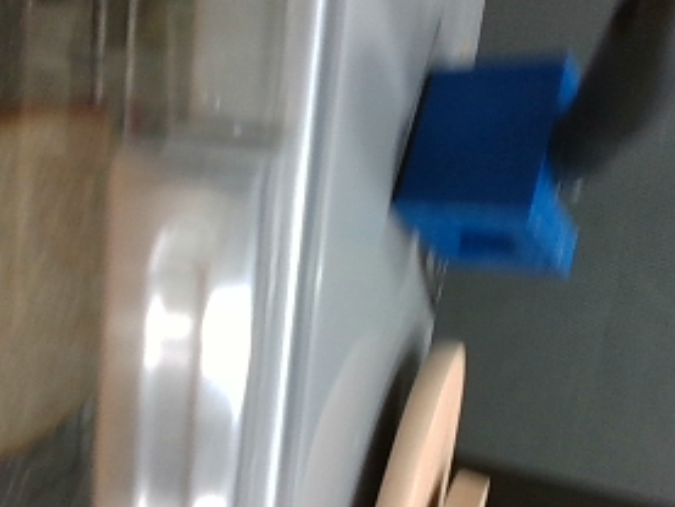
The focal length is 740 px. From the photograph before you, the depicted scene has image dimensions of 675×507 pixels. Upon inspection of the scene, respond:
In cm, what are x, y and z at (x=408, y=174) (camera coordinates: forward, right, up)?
(20.7, 2.0, 2.2)

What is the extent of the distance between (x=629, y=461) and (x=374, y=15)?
0.381 meters

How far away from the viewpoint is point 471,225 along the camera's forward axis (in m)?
0.202

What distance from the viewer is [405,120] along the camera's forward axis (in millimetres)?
206

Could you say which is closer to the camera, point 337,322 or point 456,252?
point 337,322

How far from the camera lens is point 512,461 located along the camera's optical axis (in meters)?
0.480

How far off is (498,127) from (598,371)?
296 mm

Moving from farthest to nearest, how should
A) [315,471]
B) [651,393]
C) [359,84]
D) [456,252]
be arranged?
[651,393] → [456,252] → [315,471] → [359,84]

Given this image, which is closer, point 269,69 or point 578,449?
point 269,69

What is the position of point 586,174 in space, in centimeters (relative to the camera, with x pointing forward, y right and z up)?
(18.2, 6.0, 1.9)

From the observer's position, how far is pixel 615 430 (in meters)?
0.454

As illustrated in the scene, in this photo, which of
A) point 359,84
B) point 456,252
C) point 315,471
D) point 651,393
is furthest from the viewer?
point 651,393

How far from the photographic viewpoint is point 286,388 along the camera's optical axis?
16.0 cm

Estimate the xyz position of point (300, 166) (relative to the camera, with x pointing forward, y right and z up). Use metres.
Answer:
(0.146, -0.007, 0.017)

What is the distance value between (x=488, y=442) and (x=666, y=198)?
0.186 m

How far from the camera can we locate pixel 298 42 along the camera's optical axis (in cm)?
13.9

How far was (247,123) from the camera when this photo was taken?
0.144 metres

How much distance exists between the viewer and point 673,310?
432 millimetres

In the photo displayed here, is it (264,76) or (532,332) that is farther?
(532,332)

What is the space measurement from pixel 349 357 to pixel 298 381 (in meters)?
0.035

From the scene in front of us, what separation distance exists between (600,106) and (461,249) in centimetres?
7.6

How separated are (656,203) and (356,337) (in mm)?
293

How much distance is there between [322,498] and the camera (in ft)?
0.642
